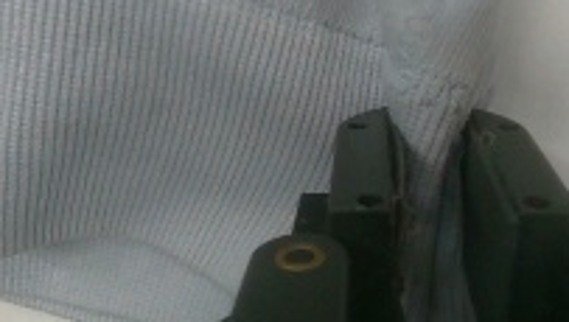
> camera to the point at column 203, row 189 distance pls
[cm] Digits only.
12.7
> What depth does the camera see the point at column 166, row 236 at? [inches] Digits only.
5.2
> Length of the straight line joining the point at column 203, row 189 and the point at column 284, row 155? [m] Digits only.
0.019
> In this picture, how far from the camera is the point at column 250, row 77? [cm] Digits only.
11.3
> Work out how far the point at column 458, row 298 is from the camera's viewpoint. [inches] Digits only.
3.7
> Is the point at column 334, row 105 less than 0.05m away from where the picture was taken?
No
